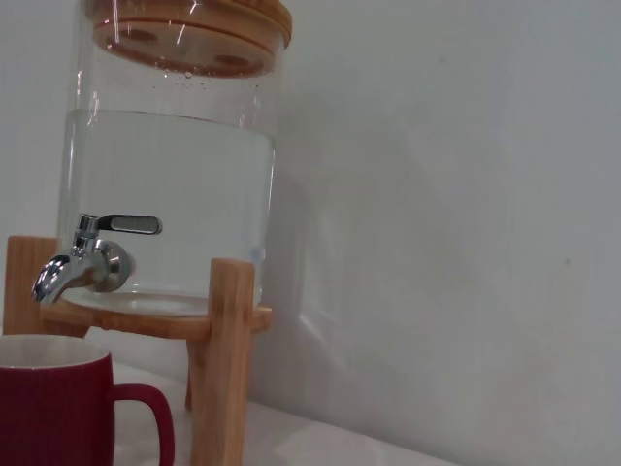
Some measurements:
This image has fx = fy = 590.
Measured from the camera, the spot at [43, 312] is 42 cm away.
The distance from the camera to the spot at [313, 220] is 53 cm.
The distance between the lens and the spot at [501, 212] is 44 cm.
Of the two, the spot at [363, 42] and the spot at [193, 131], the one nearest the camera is the spot at [193, 131].
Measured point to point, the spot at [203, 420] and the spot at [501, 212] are 26 cm apart.
